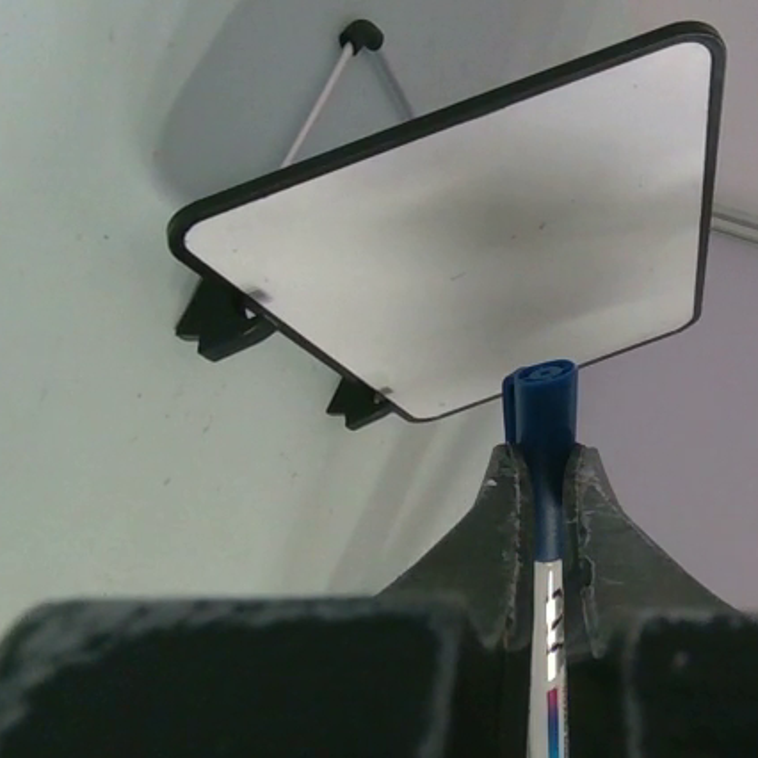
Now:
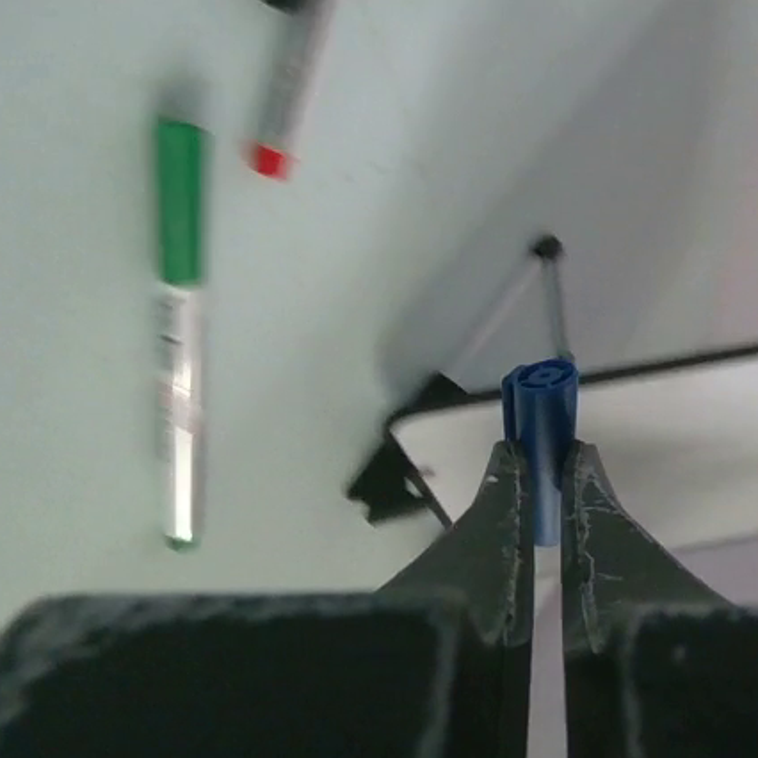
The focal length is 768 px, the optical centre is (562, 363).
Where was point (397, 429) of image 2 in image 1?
[193, 240]
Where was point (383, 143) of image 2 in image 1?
out of view
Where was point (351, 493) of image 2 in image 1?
[177, 331]
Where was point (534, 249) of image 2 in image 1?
[342, 36]
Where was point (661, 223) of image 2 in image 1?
[531, 7]
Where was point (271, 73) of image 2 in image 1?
out of view
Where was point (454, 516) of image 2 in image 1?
[319, 342]
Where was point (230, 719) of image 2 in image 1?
on the gripper
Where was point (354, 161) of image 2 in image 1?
out of view
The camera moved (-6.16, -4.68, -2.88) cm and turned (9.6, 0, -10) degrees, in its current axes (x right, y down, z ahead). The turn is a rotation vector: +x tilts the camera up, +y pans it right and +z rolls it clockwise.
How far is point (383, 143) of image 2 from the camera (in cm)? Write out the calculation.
Match in image 1: out of view, so can't triangulate
Depth: about 25.2 cm
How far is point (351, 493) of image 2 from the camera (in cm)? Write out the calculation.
Match in image 1: (177, 331)
Lens distortion: small
Corrected for the turn = (177, 331) rotated by (-9.6, 0, 10) degrees = (177, 393)
Parallax in x = 177 - 351 = -174 px
Pixels from centre = 177 - 562 = -385 px
Depth = (focal length * move right - pixels from centre * move ahead) / parallax = (768 * (-6.16) - (-385) * (-2.88)) / (-174) = (-4730.88 - 1108.8) / (-174) = -5839.68 / (-174) = 33.6 cm
